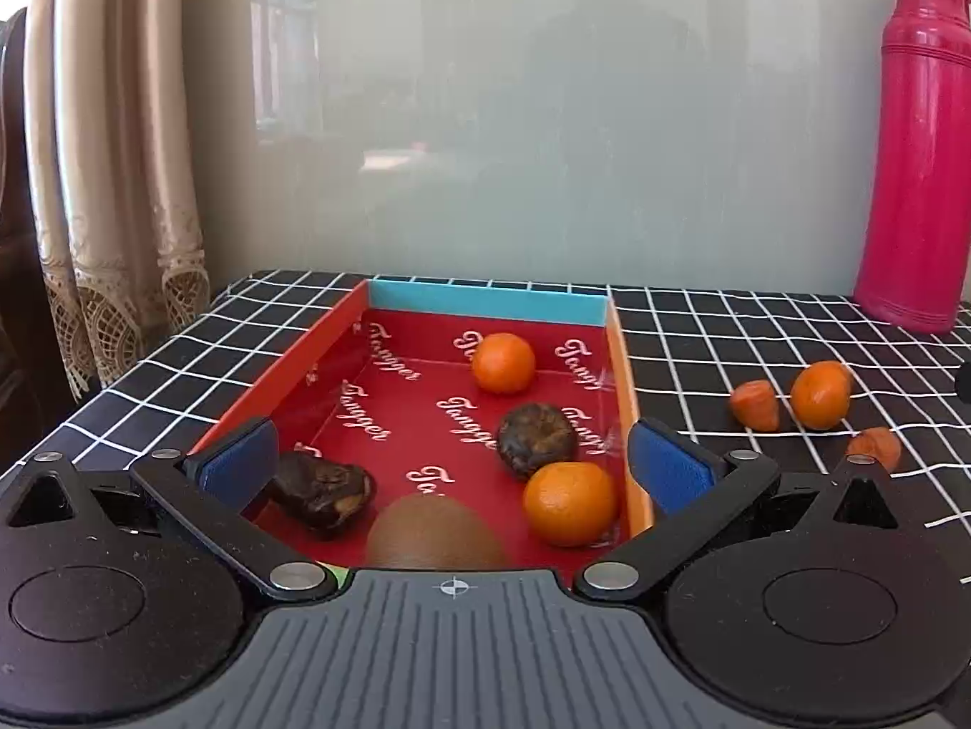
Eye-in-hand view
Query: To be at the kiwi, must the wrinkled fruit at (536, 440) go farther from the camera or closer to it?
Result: closer
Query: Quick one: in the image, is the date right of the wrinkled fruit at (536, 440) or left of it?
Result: left
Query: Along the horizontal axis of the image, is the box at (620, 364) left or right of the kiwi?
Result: right
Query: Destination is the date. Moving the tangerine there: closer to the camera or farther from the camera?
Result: closer
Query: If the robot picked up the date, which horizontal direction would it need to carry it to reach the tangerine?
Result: right
